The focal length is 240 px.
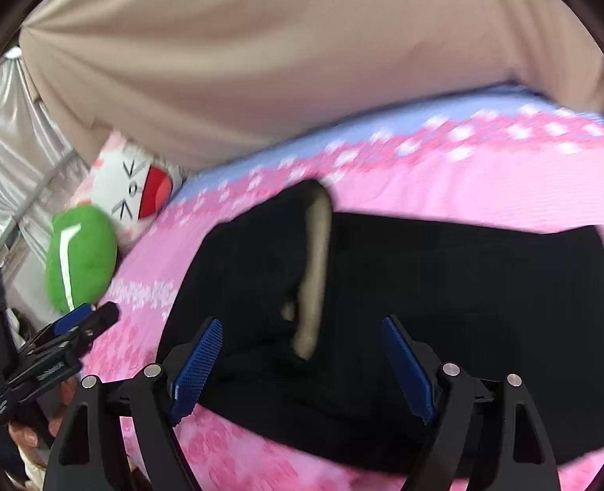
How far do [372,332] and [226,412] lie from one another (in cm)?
13.3

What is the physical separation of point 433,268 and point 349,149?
26.9 centimetres

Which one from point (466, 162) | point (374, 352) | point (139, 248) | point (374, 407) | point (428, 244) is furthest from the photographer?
point (139, 248)

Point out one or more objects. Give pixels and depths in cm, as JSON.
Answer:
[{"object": "pants", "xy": [438, 307], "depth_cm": 14.3}, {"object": "beige inner lining strip", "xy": [314, 276], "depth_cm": 20.1}]

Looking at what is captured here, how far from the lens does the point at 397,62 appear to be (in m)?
0.29

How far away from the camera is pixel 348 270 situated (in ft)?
0.67

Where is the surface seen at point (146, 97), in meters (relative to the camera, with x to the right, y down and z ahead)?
(-0.388, -0.378, 0.434)

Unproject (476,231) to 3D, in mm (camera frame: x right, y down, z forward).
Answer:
(143, -13, 163)

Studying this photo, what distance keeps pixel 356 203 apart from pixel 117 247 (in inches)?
28.23

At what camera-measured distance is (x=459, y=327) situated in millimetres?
126

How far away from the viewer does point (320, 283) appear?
197 millimetres

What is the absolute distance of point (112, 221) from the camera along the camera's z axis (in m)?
0.61

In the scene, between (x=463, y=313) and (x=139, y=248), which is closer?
(x=463, y=313)

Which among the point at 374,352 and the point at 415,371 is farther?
the point at 374,352

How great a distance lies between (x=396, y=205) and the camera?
23.3cm

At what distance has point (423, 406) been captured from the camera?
0.06 metres

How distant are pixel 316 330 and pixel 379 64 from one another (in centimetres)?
39.7

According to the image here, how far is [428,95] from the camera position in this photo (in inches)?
13.74
